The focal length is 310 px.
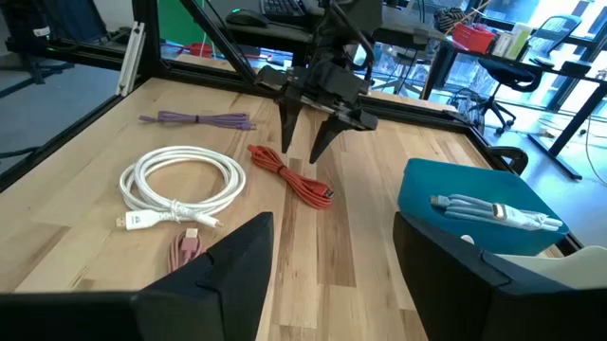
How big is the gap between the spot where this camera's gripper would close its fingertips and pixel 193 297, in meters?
0.067

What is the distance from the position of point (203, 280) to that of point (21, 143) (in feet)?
7.015

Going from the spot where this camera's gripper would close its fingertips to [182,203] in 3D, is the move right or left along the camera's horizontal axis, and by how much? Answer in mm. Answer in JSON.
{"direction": "left", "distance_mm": 154}

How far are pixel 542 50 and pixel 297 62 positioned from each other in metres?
2.874

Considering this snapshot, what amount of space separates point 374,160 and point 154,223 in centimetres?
36.0

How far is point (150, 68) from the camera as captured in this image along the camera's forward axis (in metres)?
0.633

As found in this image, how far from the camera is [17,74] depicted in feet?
6.986

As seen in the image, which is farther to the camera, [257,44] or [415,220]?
[257,44]

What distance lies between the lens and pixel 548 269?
1.119 ft

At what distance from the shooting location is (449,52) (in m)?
2.350

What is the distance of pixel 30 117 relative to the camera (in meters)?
1.780

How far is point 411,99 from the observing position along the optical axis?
2.728 ft

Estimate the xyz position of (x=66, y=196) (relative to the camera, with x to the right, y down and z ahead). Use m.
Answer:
(-0.278, 0.029, 0.348)

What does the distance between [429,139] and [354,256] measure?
0.394 metres

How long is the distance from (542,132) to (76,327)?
4097 millimetres

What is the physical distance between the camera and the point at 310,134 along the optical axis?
0.574 meters

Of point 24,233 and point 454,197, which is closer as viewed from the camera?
point 24,233

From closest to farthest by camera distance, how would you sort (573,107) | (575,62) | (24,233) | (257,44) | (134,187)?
(24,233)
(134,187)
(257,44)
(575,62)
(573,107)

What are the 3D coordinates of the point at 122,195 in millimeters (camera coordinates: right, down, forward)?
(-224, 29, 365)

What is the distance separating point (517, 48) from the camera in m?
2.028

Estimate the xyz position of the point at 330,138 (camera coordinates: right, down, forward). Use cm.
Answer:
(2.9, -4.6, 43.7)

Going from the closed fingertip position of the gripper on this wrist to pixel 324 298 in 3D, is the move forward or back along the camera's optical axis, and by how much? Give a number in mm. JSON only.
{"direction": "forward", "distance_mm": 197}

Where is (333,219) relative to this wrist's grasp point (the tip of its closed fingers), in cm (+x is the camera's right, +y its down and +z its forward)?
(2.0, 4.5, 29.4)

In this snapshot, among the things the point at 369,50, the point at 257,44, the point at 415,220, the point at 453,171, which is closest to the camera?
the point at 415,220

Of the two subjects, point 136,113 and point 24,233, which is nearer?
point 24,233

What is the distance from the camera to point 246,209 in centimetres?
38.6

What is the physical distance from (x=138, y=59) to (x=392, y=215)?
550 mm
